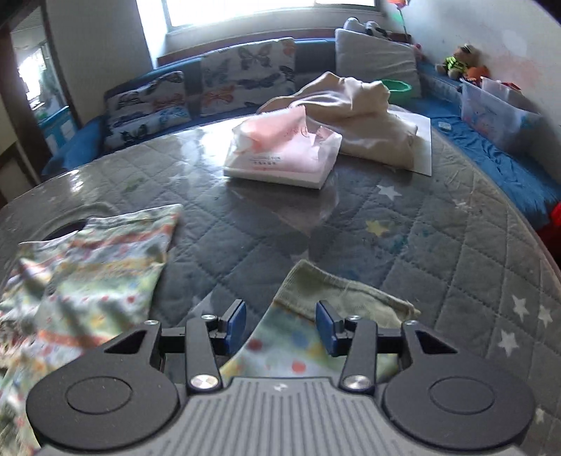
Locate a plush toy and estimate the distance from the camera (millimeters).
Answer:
(459, 61), 1036 millimeters

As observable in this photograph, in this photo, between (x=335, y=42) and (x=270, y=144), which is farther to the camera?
(x=335, y=42)

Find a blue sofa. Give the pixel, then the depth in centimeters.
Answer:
(87, 137), 119.8 centimeters

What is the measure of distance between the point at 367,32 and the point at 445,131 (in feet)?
3.349

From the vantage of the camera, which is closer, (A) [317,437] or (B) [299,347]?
(A) [317,437]

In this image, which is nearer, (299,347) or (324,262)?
(299,347)

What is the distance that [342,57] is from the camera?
133.6 cm

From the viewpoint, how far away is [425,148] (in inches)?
12.17

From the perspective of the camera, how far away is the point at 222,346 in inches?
3.53

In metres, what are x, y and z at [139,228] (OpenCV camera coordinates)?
(-0.155, -0.014, 0.255)

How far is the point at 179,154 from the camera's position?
37.1cm

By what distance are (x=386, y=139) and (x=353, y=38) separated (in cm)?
160.2

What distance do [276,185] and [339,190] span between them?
0.069m

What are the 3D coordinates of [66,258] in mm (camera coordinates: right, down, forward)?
(-262, 21, 237)

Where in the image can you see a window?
(245, 11)

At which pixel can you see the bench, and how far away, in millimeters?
[438,224], 215 millimeters

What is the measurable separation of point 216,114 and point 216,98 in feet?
0.385

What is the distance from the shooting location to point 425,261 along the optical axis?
0.190m

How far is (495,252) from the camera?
183 millimetres

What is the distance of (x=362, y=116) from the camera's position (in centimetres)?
32.3

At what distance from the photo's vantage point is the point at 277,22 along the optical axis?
1678 millimetres

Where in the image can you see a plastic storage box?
[497,112]
